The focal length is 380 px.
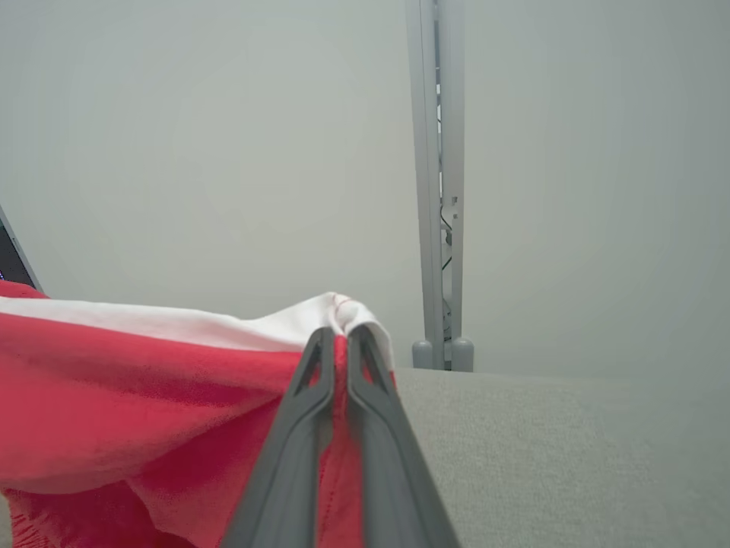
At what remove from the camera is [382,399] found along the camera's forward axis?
76 mm

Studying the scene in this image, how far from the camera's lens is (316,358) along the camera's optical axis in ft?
0.292

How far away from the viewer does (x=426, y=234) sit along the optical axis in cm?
62.6

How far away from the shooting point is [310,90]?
58.9 cm

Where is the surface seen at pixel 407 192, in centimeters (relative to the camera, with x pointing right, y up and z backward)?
(6.6, 12.8, -61.0)

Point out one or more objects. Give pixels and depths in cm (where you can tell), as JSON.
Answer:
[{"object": "garment", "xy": [80, 396]}, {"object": "grey bench", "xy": [611, 457], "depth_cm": 28.7}]

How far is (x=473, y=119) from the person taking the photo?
0.560 meters

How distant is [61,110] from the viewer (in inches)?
27.01

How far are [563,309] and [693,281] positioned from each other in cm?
17.1

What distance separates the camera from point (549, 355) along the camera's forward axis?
65.2 centimetres

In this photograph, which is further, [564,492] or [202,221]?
[202,221]

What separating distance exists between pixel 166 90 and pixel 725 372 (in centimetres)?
101.4

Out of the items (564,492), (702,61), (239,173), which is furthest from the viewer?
(239,173)

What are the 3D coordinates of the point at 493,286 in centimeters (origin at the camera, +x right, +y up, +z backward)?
(21.0, -2.2, -63.5)

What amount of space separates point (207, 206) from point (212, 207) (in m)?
0.011

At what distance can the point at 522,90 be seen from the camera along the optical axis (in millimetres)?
534

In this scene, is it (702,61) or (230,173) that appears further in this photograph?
(230,173)

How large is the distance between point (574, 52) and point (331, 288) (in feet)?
1.580
